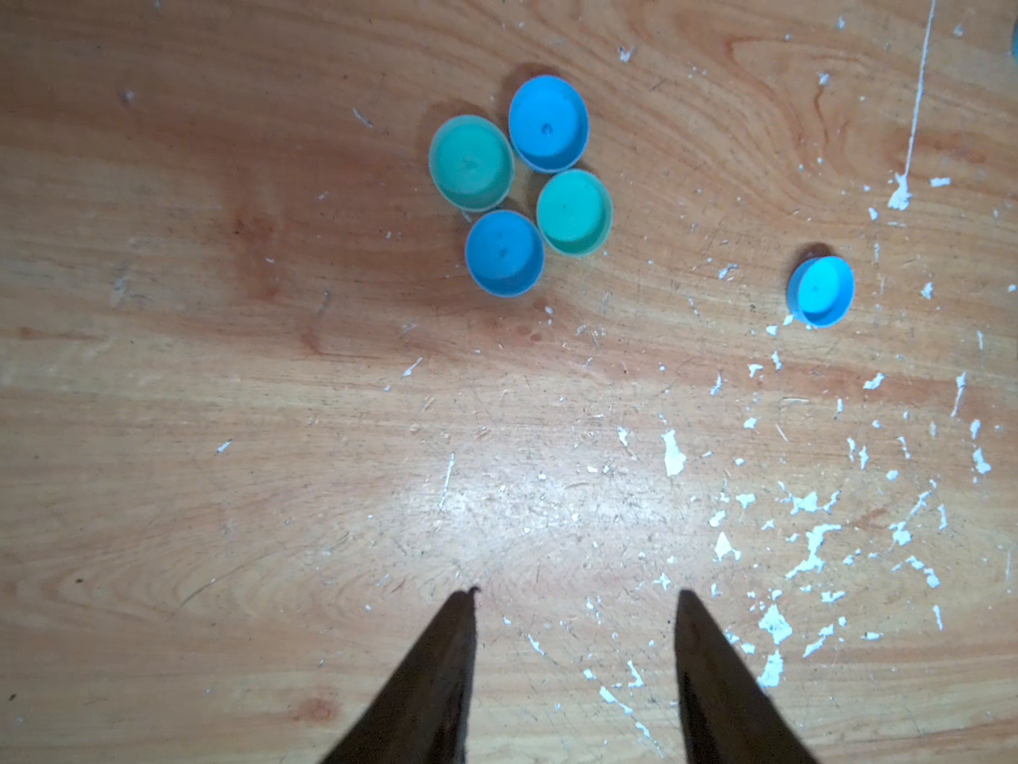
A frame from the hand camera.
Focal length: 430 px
> How wide must the gripper open to fit around the blue cap located at (x=548, y=115)? A rough figure will do. Tell me briefly.
Close to 27 mm.
